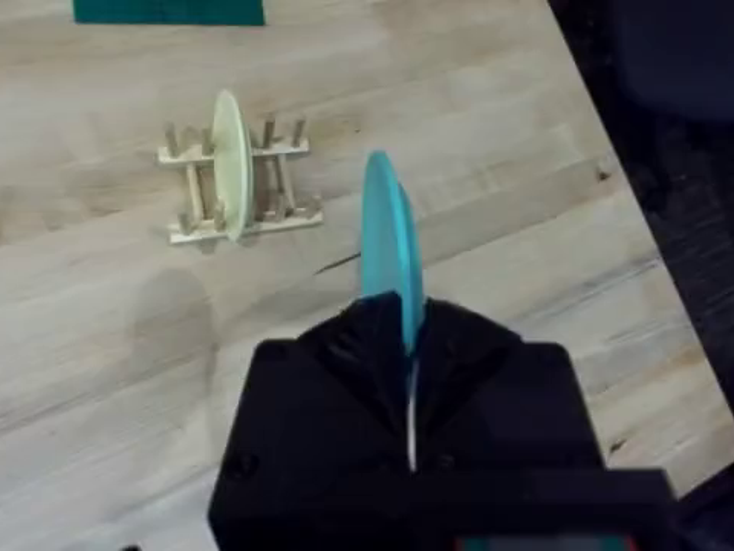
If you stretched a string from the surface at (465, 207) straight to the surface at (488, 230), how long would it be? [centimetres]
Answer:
3.3 centimetres or so.
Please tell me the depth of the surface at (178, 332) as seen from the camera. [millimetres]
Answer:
Close to 470 millimetres.
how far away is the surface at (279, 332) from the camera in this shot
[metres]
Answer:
Approximately 0.489 metres.
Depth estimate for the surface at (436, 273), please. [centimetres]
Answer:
Close to 53.3 centimetres.
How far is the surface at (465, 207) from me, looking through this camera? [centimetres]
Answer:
I'd estimate 55.3 centimetres.
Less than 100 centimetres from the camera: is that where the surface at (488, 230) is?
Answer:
yes
